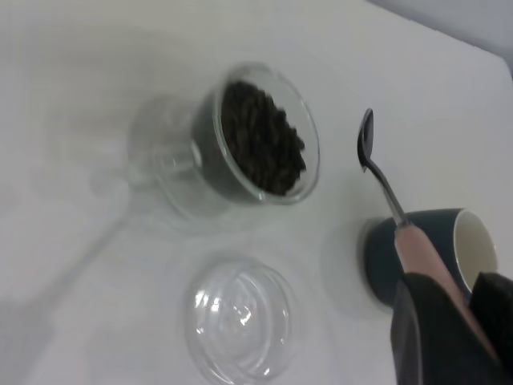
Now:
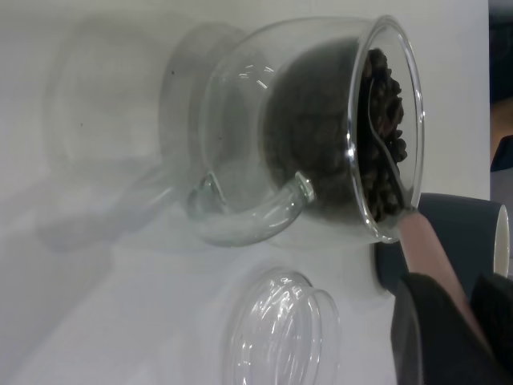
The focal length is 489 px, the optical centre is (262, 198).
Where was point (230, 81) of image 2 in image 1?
[189, 121]
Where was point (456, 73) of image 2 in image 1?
[476, 123]
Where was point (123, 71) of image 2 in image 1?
[101, 114]
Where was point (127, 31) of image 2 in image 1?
[105, 92]
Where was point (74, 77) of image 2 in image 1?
[67, 116]
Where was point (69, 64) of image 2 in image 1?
[64, 109]
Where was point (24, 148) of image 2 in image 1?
[34, 152]
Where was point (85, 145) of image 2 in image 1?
[74, 153]
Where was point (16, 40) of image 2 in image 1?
[31, 96]
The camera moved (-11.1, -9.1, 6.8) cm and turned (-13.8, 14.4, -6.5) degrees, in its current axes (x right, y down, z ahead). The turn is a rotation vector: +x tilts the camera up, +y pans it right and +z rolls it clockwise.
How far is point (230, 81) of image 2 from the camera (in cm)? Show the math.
Match in image 1: (189, 121)
Lens distortion: small
With the camera's turn undone = (189, 121) rotated by (13.8, -14.4, 6.5) degrees = (62, -35)
Parallax in x = 62 - 230 = -168 px
Pixels from centre = 62 - 262 = -200 px
Depth = (focal length · move right - pixels from centre · move ahead) / parallax = (489 · (-11.1) - (-200) · 6.8) / (-168) = (-5427.9 - (-1360)) / (-168) = -4067.9 / (-168) = 24.2 cm
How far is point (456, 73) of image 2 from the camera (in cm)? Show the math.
Match in image 1: (476, 123)
Lens distortion: small
With the camera's turn undone = (476, 123) rotated by (13.8, -14.4, 6.5) degrees = (363, 24)
Parallax in x = 363 - 456 = -93 px
Pixels from centre = 363 - 262 = 101 px
Depth = (focal length · move right - pixels from centre · move ahead) / parallax = (489 · (-11.1) - 101 · 6.8) / (-93) = (-5427.9 - 686.8) / (-93) = -6114.7 / (-93) = 65.7 cm
